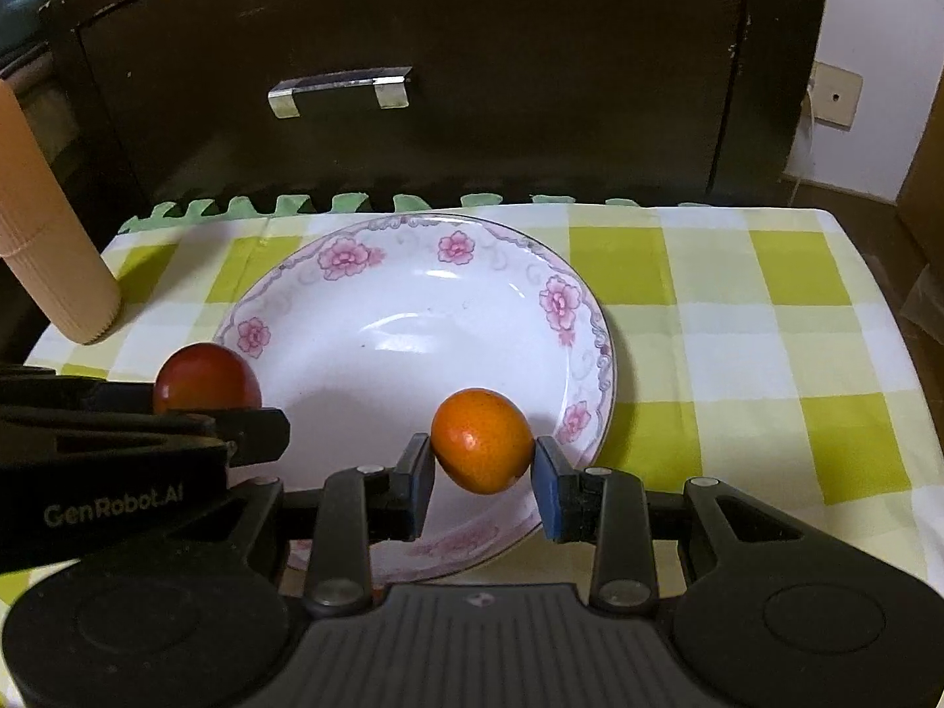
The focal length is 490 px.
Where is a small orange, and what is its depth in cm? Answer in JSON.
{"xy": [481, 435], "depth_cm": 13.2}
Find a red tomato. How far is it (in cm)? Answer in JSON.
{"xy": [210, 376], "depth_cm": 15.1}
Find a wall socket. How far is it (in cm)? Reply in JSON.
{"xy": [835, 88], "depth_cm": 50.7}
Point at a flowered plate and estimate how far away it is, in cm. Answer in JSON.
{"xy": [389, 314], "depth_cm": 24.8}
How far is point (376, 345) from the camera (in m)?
0.239
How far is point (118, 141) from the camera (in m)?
0.307
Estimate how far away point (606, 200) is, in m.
0.295
